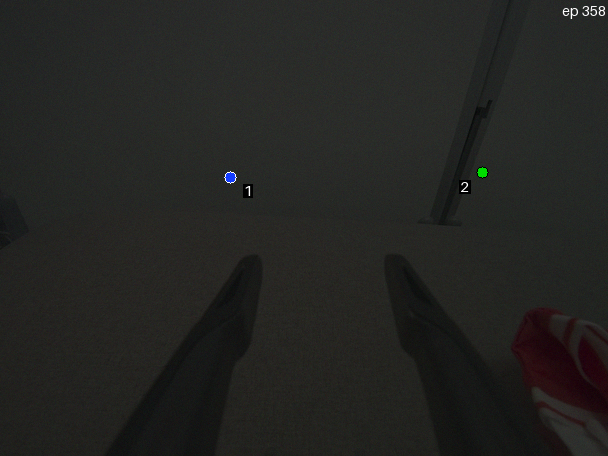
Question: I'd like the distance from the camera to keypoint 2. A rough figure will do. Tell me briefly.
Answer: The scene depth at keypoint 2 is 68 cm.

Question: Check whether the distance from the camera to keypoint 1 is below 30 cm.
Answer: nope

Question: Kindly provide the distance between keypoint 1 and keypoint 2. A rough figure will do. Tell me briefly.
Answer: The distance separating keypoint 1 and keypoint 2 is roughly 57 cm.

